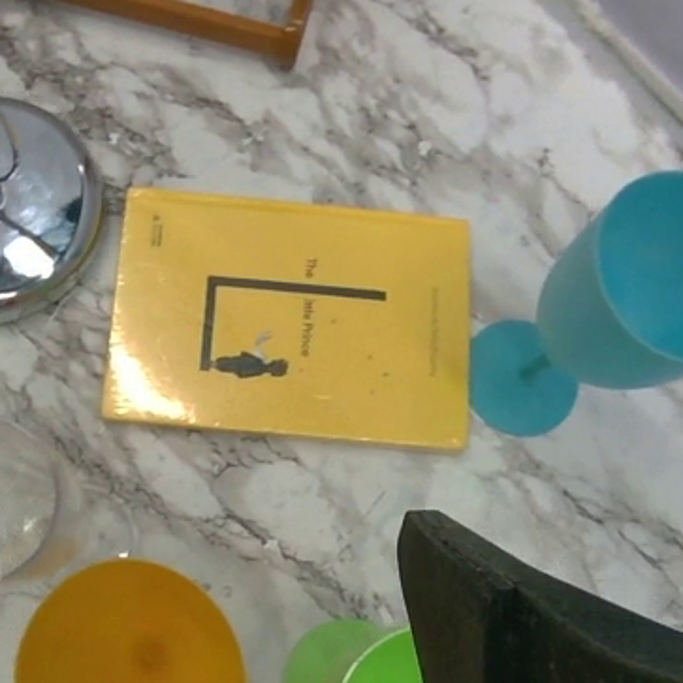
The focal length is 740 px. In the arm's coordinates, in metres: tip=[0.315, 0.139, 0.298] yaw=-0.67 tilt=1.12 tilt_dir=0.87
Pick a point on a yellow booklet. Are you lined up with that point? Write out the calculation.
Yellow booklet: pixel (270, 317)
Where the gripper would land if lowered vertically: (189, 579)
Offset right in the picture: about 0.048 m
Offset up in the picture: about 0.153 m
Picture right, in the arm's axes = (cos(yaw), sin(yaw)) = (cos(-0.67), sin(-0.67)) = (0.784, -0.621)
Picture up, in the arm's axes = (-sin(yaw), cos(yaw)) = (0.621, 0.784)
Move = offset right * picture right + offset up * picture up = 0.048 * (0.784, -0.621) + 0.153 * (0.621, 0.784) = (0.133, 0.090) m
Target = tip + move = (0.315, 0.139) + (0.133, 0.090) = (0.448, 0.229) m
Distance to move = sqrt(0.133^2 + 0.090^2) = 0.161 m
Lined up (within 0.02 m)? 0.161 >= 0.02, so no
